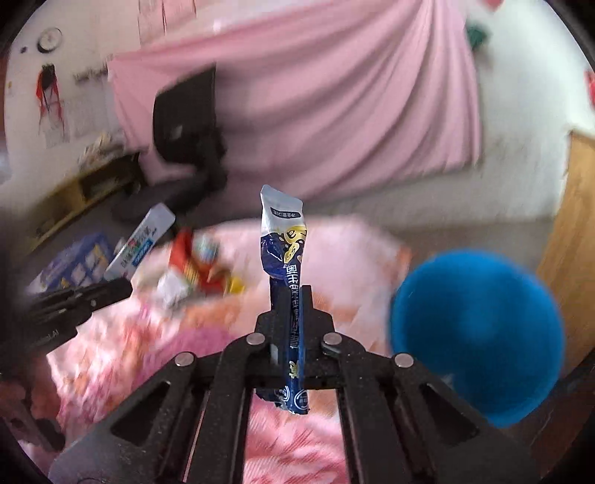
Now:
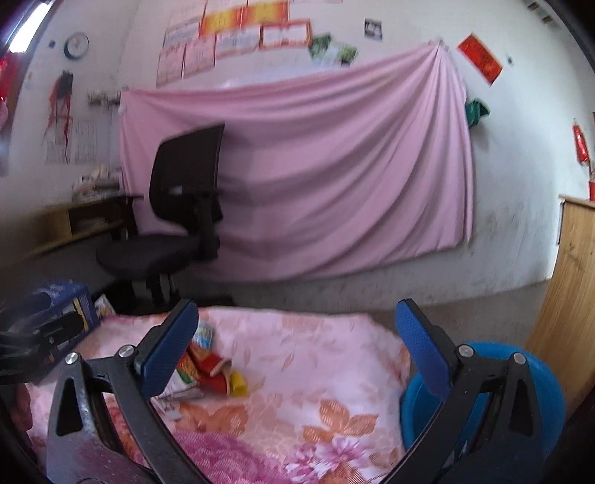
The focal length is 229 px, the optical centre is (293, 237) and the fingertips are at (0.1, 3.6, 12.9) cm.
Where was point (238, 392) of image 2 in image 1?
[235, 292]
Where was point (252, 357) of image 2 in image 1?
[251, 262]
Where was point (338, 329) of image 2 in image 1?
[330, 233]
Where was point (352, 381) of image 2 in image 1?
[338, 276]
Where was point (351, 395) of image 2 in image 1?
[335, 287]
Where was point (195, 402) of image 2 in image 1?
[199, 303]
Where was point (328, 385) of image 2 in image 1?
[315, 281]
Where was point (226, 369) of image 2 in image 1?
[227, 274]
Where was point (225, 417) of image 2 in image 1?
[222, 313]
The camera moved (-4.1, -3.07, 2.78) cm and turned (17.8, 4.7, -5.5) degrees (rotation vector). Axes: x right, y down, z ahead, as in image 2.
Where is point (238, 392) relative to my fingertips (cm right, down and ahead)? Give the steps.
In image 1: (235, 292)
Lens distortion: too large to triangulate
Depth by eye ≈ 19.7 cm
Right of the camera ≈ -5.8 cm
Down from the camera ≈ 16.5 cm
From the fingertips = (right, down, depth) − fingertips = (-5.8, 16.5, 19.7) − (0.1, 3.6, 12.9) = (-5.9, 12.9, 6.8) cm
Between the fingers? no
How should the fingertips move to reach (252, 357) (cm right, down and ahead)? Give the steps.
In image 1: (251, 262)
Lens distortion: too large to triangulate
Depth by eye ≈ 26.3 cm
Right of the camera ≈ -5.3 cm
Down from the camera ≈ 15.5 cm
From the fingertips = (right, down, depth) − fingertips = (-5.3, 15.5, 26.3) − (0.1, 3.6, 12.9) = (-5.4, 11.9, 13.4) cm
Between the fingers? no
